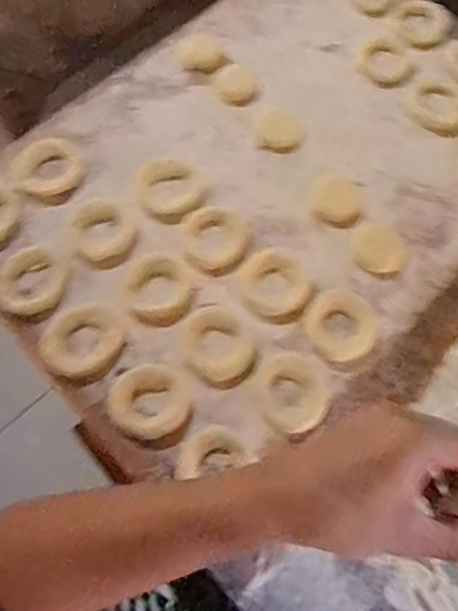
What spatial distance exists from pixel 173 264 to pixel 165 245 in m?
0.023

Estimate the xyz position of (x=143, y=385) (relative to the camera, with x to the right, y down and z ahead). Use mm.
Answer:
(-73, 66, 528)

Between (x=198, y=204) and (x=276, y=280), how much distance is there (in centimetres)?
11.2

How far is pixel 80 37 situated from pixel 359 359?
6.172ft

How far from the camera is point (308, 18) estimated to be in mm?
657

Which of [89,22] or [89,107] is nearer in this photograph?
[89,107]

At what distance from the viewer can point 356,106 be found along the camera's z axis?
60.9 cm

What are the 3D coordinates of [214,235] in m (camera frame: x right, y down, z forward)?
(-0.014, -0.071, 0.565)

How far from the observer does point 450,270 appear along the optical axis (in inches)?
21.50

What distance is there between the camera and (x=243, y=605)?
1.706 feet

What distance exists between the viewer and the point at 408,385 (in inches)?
22.47

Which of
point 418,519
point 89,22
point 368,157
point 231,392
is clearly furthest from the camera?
point 89,22

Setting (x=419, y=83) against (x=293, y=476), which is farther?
(x=419, y=83)

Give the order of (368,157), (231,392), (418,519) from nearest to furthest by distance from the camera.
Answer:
(418,519) < (231,392) < (368,157)

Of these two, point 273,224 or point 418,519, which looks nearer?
point 418,519

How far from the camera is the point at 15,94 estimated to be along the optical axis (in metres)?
2.058

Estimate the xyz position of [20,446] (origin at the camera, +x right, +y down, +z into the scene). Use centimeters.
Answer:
(-50.5, 33.2, 154.1)

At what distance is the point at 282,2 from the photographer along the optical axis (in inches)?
26.24

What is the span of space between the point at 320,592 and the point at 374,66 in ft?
1.746

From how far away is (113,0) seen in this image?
77.27 inches

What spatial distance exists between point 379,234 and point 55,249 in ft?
1.046

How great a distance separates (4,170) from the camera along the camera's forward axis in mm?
600

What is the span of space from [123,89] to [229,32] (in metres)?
0.152
